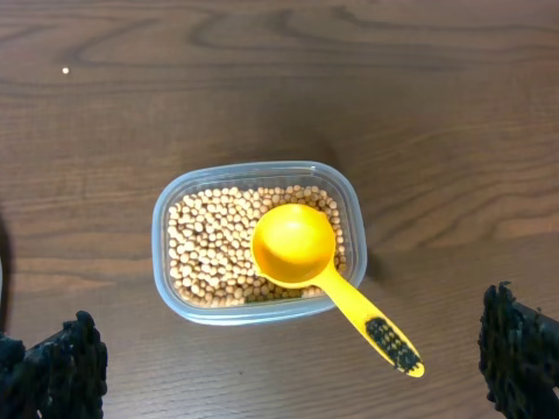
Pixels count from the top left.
> Please estimate the fingertips' distance from the bowl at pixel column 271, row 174. [mm]
221 mm
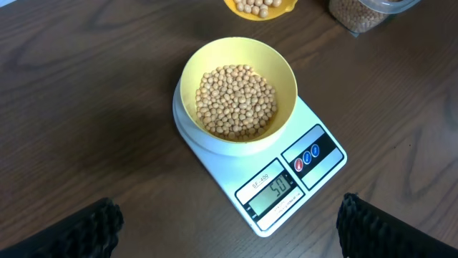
> Please estimate the fingertips' distance from the display. [mm]
188 mm
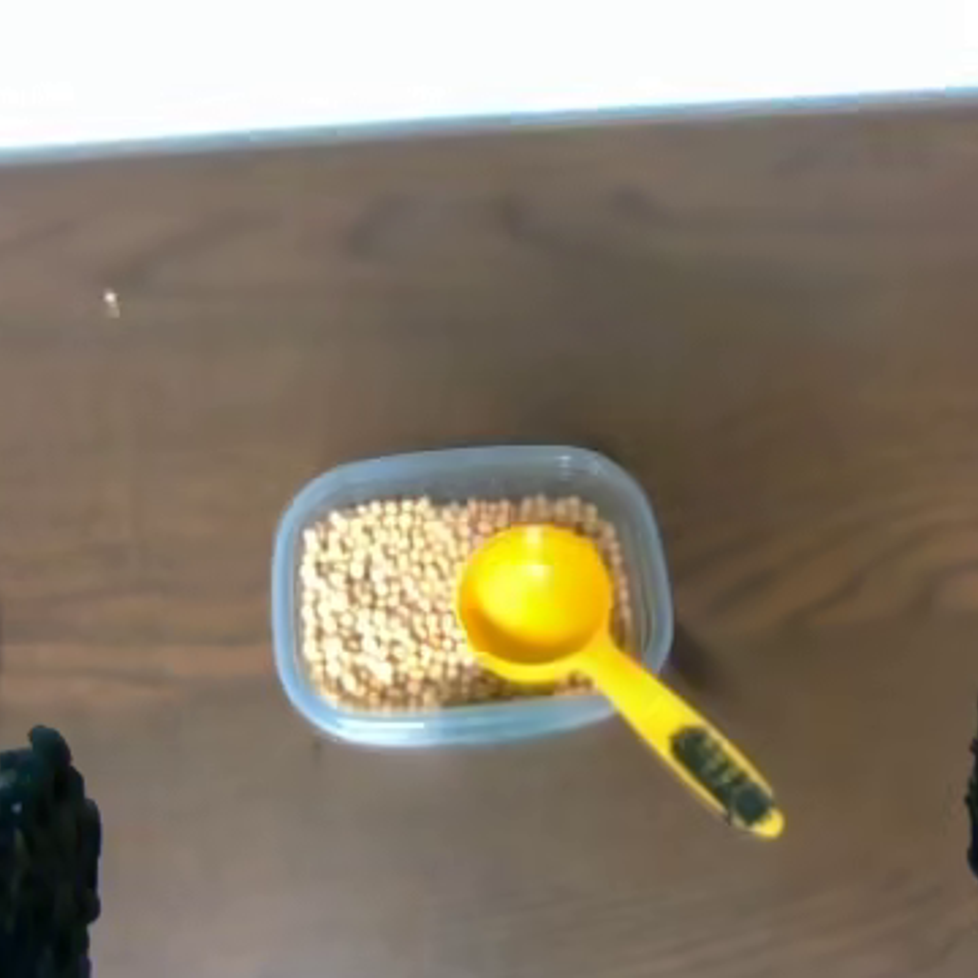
> Please estimate the fingertips' distance from the bowl at pixel column 506, row 471. [mm]
294 mm
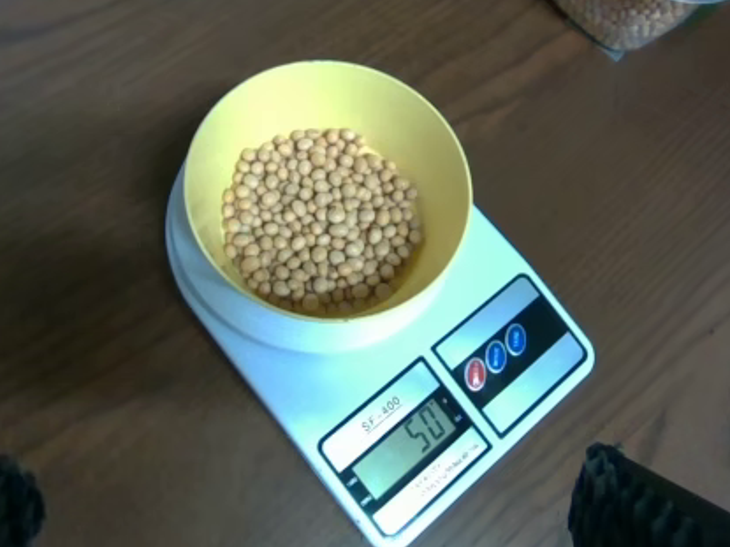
> Please estimate the fingertips' distance from the pale yellow bowl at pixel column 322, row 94. [mm]
213 mm
